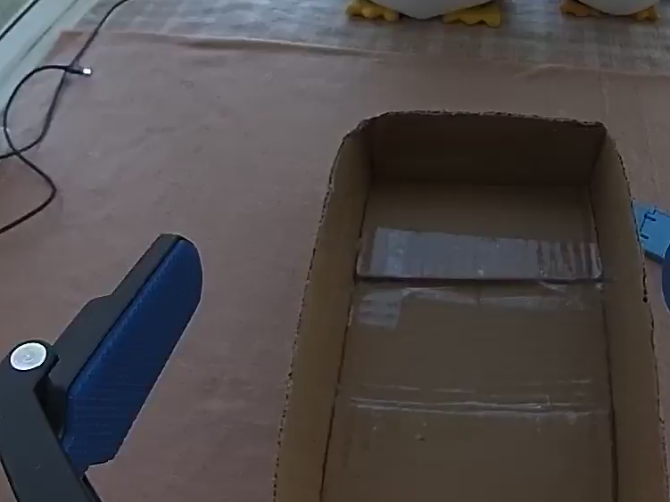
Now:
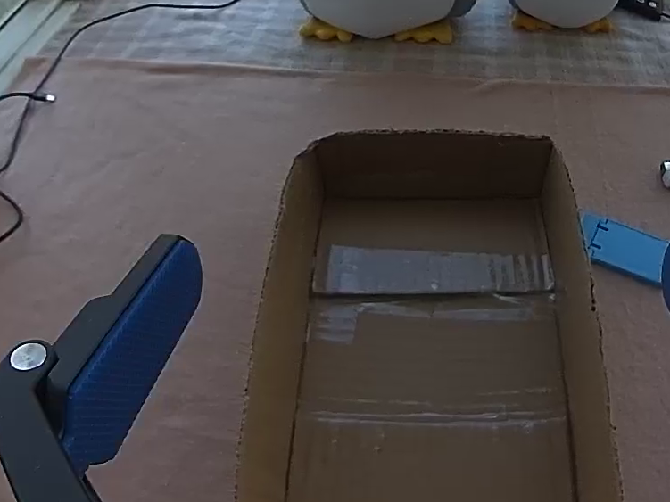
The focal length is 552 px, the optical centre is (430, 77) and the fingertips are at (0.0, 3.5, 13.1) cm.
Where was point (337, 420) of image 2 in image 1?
[378, 407]
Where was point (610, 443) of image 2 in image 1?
[658, 438]
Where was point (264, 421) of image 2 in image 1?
[304, 406]
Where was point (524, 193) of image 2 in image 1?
[573, 180]
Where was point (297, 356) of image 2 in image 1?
[339, 340]
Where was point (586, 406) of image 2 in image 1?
[633, 399]
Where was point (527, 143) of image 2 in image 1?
[580, 129]
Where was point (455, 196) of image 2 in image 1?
[504, 181]
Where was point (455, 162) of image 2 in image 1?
[507, 146]
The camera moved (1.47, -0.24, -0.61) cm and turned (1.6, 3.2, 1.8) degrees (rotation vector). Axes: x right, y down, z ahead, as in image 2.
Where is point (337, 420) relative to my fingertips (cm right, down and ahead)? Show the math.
Match in image 1: (378, 407)
Lens distortion: too large to triangulate
Depth ≈ 26.2 cm
Right of the camera ≈ -5.2 cm
Down from the camera ≈ 19.2 cm
From the fingertips = (right, down, depth) − fingertips = (-5.2, 19.2, 26.2) − (0.0, 3.5, 13.1) = (-5.2, 15.7, 13.1) cm
Would closing now pinch that exact spot? no
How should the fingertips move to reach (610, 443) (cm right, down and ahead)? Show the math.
Match in image 1: (658, 438)
Lens distortion: too large to triangulate
Depth ≈ 19.8 cm
Right of the camera ≈ 8.1 cm
Down from the camera ≈ 16.5 cm
From the fingertips = (right, down, depth) − fingertips = (8.1, 16.5, 19.8) − (0.0, 3.5, 13.1) = (8.1, 13.0, 6.7) cm
Would closing now pinch that exact spot? no
